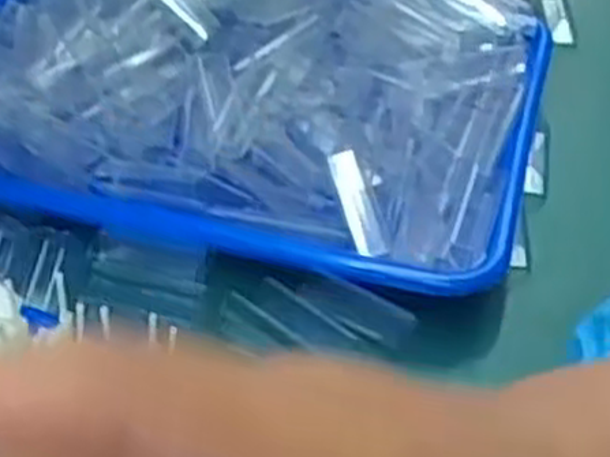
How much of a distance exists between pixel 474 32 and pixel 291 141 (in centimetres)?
13.6

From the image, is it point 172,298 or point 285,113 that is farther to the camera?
point 285,113

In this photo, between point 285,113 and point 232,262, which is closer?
point 232,262

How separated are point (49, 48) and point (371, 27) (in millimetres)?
175

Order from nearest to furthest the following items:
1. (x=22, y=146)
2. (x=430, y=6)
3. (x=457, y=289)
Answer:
(x=457, y=289)
(x=22, y=146)
(x=430, y=6)

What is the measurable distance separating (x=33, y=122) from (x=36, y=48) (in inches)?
2.62

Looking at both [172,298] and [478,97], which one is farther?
[478,97]

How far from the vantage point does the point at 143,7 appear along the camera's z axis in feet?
2.001

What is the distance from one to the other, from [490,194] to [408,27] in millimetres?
116

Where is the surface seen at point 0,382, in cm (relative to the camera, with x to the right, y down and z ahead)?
(-4.2, 2.1, 14.9)

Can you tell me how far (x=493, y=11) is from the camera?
0.624m

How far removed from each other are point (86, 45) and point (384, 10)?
165 mm

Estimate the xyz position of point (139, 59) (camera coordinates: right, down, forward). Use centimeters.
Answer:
(-8.9, -9.1, 58.9)

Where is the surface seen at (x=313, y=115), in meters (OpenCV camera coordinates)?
(0.004, -0.059, 0.569)

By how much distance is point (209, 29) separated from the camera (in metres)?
0.608

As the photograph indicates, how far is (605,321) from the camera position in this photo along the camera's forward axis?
0.333m

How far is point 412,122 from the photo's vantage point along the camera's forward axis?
22.68 inches

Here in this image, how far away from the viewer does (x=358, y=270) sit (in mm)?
494

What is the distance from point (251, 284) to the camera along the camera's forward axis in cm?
49.9

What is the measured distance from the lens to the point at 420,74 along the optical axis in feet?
1.922

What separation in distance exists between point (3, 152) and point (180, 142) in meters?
0.090

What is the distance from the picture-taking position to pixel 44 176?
54.3 centimetres

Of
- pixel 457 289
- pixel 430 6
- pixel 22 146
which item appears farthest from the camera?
pixel 430 6
